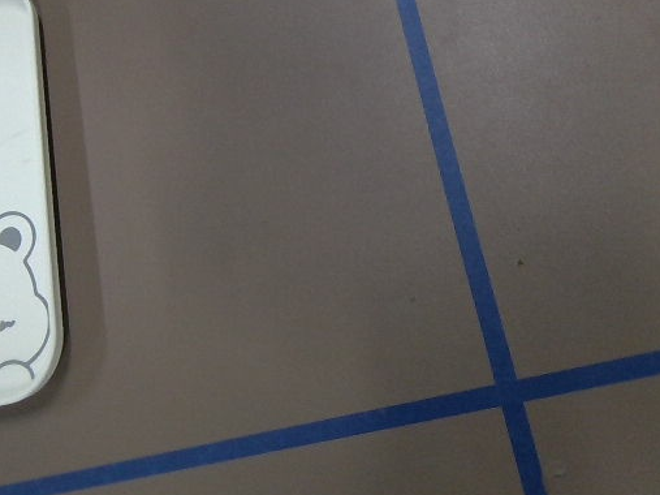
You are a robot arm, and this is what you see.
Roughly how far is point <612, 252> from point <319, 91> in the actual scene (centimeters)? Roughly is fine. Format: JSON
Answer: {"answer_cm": 17}
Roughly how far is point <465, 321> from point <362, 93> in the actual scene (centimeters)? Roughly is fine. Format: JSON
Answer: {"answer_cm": 13}
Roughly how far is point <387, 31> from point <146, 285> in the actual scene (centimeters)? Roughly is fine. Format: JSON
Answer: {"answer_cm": 19}
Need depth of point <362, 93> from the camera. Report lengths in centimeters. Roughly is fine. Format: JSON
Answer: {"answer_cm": 32}
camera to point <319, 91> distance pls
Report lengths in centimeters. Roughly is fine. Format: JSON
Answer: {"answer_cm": 33}
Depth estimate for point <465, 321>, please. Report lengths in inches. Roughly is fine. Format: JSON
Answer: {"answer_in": 12}
